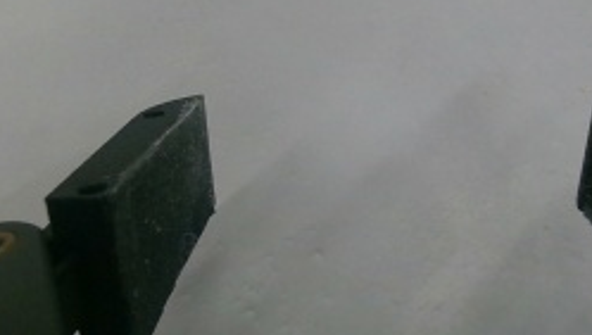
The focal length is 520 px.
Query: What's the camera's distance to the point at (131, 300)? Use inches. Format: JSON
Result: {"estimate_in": 3.1}
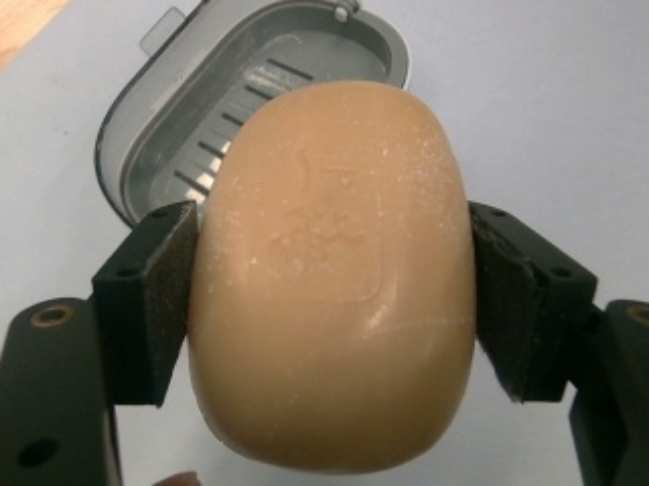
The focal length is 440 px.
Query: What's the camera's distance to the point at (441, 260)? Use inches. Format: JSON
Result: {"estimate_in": 3.3}
